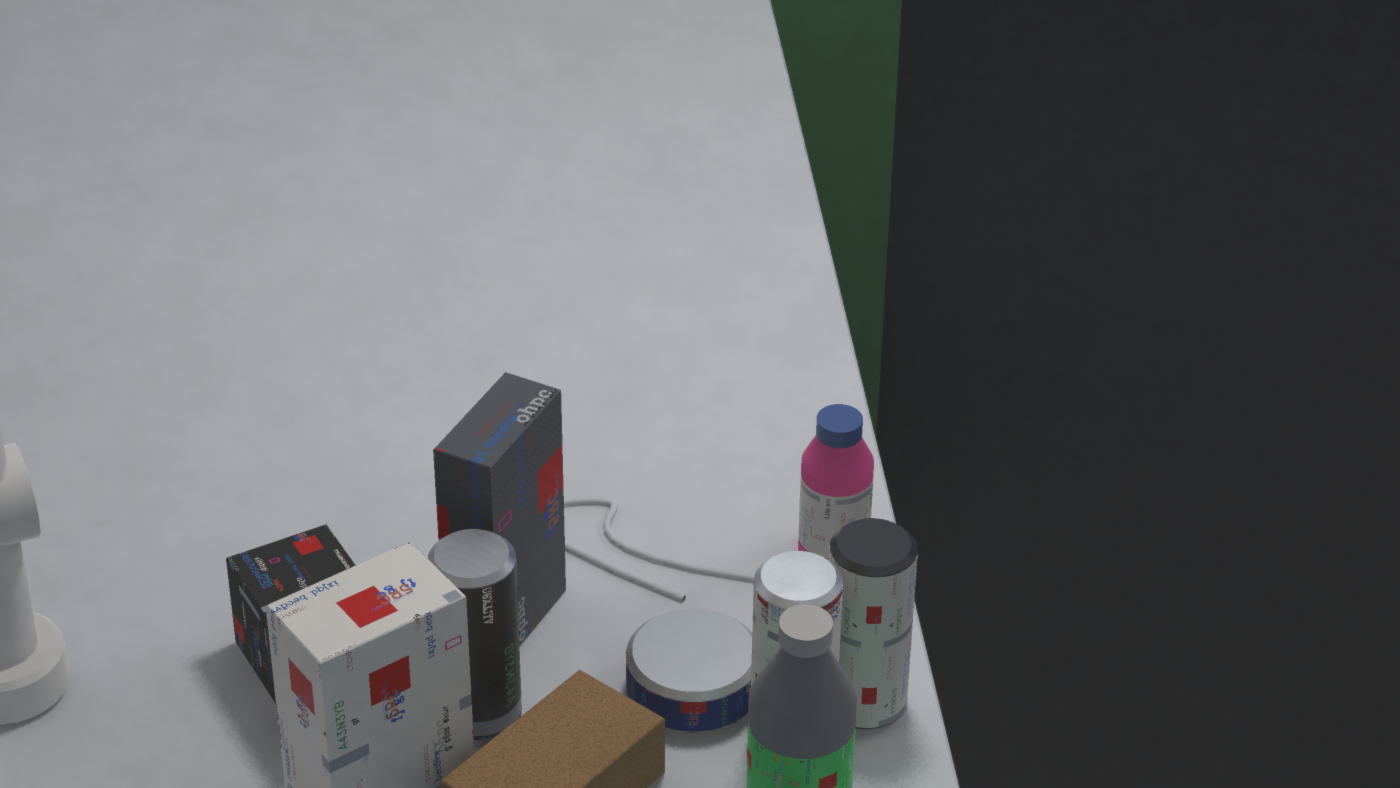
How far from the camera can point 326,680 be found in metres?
1.67

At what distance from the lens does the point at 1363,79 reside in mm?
4060

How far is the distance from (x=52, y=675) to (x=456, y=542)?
27.7cm

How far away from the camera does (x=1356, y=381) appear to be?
3.52m

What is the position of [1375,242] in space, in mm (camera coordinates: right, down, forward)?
(852, -191, 3749)

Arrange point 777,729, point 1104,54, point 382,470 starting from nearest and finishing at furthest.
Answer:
1. point 777,729
2. point 382,470
3. point 1104,54

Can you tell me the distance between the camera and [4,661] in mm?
1835

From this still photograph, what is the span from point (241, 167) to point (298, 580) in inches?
23.33

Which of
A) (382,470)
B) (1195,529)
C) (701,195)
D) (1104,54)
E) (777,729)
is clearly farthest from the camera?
(1104,54)

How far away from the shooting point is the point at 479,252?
7.418 feet

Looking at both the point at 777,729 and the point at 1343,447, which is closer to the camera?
the point at 777,729

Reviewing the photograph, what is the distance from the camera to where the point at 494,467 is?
1794mm

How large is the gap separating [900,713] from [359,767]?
0.35 m

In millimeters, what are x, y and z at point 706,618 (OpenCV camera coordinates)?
(4, 142, 1881)

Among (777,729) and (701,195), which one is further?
(701,195)

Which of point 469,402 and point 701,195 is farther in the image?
point 701,195

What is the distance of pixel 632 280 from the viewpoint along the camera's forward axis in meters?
2.23

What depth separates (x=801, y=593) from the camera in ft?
5.75

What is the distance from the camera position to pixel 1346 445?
11.227 feet

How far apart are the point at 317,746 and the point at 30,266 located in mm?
668

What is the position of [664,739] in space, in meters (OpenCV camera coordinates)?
(-0.022, 0.210, 1.803)

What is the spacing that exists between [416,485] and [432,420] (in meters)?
0.07

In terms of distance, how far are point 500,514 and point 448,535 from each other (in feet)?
0.15
